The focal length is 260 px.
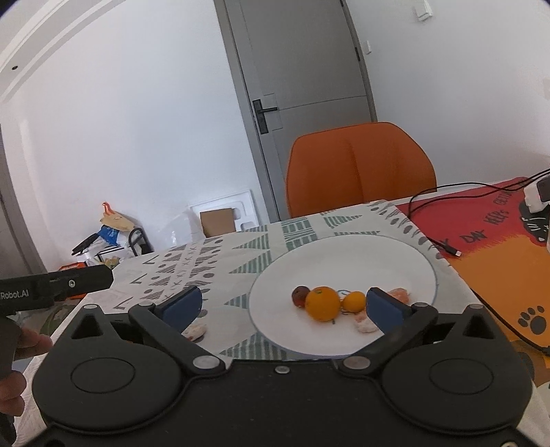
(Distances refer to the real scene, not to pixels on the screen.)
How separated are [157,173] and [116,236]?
0.566 metres

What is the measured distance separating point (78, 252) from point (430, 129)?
2547mm

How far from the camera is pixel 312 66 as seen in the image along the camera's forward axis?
1.438m

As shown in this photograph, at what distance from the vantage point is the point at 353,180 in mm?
779

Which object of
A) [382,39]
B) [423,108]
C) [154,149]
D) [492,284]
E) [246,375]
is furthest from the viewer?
[154,149]

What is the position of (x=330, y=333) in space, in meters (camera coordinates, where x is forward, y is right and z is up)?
(0.243, 0.048, -0.108)

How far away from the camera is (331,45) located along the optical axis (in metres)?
1.378

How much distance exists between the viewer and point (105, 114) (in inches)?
58.09

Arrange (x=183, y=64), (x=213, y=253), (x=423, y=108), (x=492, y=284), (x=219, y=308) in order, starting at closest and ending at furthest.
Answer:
1. (x=492, y=284)
2. (x=219, y=308)
3. (x=213, y=253)
4. (x=423, y=108)
5. (x=183, y=64)

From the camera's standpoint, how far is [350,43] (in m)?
1.369

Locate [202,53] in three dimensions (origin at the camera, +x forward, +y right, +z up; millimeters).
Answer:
(1373, -536, 1163)

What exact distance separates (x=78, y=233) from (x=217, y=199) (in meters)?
1.445

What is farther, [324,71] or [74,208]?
[74,208]

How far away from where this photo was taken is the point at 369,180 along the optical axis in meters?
0.775

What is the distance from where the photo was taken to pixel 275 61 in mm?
1418

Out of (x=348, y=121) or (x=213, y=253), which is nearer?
(x=213, y=253)

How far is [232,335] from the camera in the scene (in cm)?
27.7

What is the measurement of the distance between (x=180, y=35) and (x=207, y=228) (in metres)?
1.421

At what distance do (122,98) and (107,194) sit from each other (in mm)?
768

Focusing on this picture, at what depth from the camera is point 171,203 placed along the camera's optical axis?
1.761 m

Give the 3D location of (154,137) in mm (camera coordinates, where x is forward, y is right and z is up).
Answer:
(1579, -904, 635)

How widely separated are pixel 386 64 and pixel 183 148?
4.603 feet

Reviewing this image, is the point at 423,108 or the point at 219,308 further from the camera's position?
the point at 423,108
